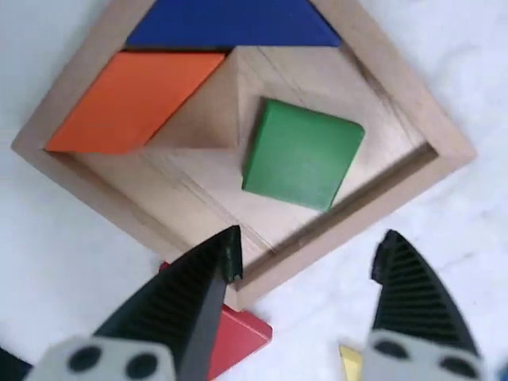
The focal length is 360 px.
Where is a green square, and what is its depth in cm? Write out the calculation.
Position in the image: (302, 152)
Edges: (288, 201), (313, 111)
Size in the image = √((313 − 288)² + (201 − 111)²) = 93 px
Actual size ≈ 3.5 cm
Distance from the camera = focal length × actual size / size in the image = 360 × 3.5 / 93 = 13.5 cm
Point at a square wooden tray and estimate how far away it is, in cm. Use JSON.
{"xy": [413, 186], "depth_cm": 13.4}
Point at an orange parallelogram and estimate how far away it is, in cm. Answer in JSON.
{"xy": [136, 98], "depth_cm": 11.9}
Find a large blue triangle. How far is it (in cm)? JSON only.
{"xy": [230, 22], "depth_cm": 10.9}
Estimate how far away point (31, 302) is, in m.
0.18
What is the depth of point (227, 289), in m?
0.16
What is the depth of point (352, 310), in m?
0.18
